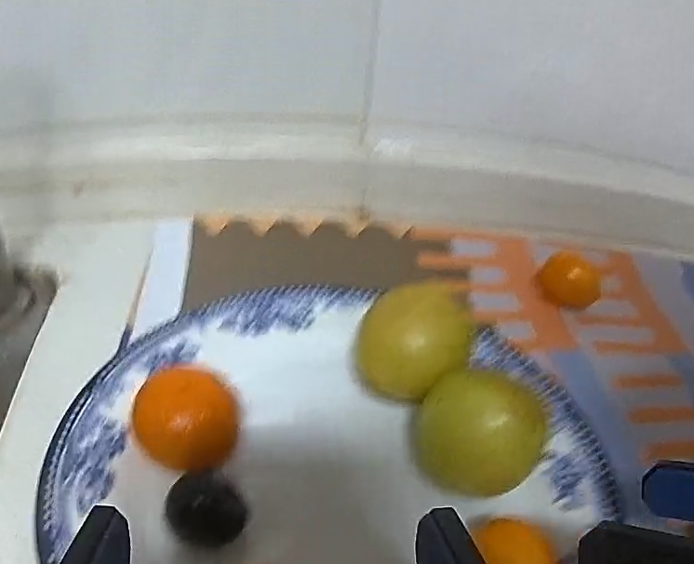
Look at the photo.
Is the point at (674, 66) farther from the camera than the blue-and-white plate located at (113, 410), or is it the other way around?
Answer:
the point at (674, 66)
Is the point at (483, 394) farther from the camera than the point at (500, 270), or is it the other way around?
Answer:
the point at (500, 270)
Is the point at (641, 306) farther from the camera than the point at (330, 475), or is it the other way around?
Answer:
the point at (641, 306)
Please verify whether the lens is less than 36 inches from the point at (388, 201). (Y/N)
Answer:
Y
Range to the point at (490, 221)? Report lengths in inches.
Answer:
~15.5 inches
